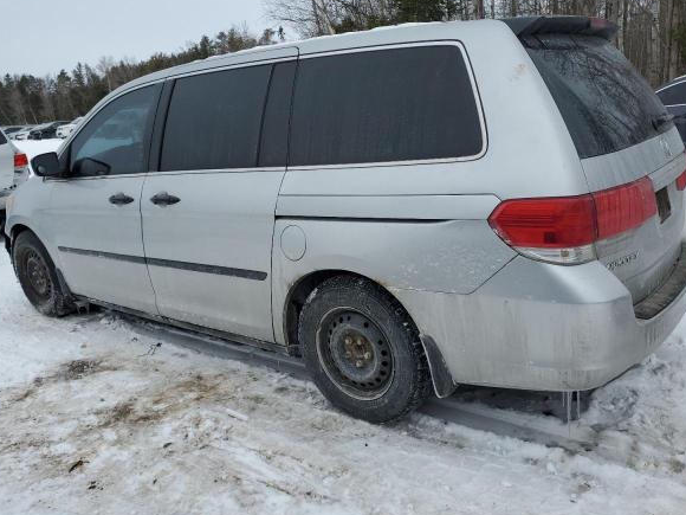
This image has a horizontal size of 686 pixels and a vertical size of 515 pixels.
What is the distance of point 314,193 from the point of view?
2.98m

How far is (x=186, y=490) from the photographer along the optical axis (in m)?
2.68

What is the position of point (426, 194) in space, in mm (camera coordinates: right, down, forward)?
(358, -270, 2592)

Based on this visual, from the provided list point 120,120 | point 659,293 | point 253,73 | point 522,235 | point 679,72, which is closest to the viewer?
point 522,235

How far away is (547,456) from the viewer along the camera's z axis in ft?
8.96

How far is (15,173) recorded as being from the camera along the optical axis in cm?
887

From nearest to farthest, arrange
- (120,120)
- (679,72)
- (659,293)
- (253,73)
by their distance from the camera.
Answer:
(659,293) → (253,73) → (120,120) → (679,72)

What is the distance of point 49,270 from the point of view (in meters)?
4.98

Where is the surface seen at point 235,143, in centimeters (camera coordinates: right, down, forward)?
(-61, -64, 341)

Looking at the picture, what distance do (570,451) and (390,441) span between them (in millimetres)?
825

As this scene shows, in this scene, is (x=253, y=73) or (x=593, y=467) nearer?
(x=593, y=467)

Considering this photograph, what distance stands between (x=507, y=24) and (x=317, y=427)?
2142mm

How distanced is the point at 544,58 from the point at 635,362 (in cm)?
136

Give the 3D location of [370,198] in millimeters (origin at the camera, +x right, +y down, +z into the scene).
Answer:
(127, -271, 2762)

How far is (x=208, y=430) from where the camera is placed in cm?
316

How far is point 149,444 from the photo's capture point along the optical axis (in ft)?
10.0

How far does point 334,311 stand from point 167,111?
5.91 ft

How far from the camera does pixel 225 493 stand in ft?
8.68

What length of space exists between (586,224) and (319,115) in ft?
4.70

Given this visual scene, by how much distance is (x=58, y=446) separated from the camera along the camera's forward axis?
122 inches

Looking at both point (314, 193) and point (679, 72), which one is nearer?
point (314, 193)

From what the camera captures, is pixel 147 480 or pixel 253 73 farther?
pixel 253 73

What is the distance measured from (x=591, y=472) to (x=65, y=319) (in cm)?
428
